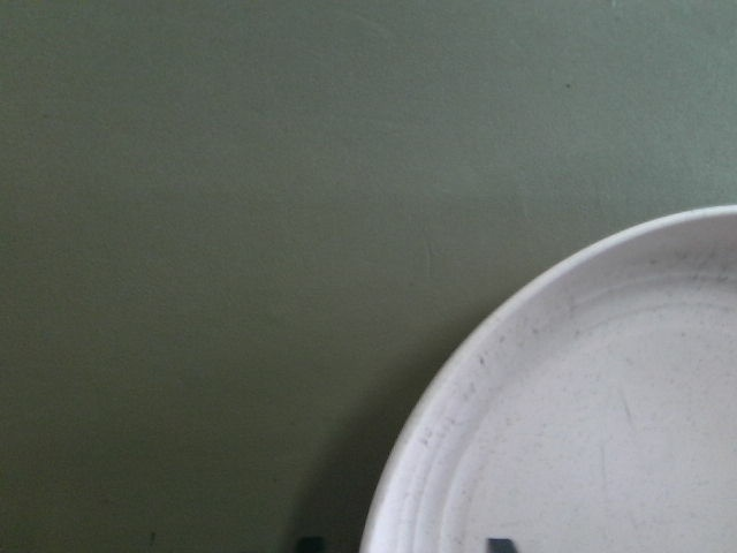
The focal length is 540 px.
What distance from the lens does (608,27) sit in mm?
171

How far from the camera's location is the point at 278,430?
0.548 feet

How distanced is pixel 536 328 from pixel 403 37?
0.097 metres

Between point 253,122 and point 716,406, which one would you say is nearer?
point 253,122

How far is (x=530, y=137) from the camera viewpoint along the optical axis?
171mm

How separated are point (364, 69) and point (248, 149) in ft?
0.139

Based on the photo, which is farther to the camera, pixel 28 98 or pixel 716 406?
pixel 716 406

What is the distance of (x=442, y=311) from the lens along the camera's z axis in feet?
0.562

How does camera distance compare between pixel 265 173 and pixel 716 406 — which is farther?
pixel 716 406

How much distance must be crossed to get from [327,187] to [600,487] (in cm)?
13.3

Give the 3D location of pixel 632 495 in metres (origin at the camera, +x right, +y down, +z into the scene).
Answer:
(0.088, 0.072, 0.179)

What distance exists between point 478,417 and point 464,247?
53 millimetres

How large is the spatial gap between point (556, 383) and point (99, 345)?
0.463 ft

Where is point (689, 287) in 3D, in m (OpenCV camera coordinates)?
(0.104, 0.003, 0.173)

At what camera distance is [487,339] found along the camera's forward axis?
15.5 cm

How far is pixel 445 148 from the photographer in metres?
0.167

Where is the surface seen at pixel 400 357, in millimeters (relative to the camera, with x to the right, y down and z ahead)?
(10, 25, 171)

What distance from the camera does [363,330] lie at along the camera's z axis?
0.552ft

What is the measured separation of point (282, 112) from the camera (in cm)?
15.9

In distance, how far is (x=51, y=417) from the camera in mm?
157

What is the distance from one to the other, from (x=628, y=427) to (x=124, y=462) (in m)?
0.161
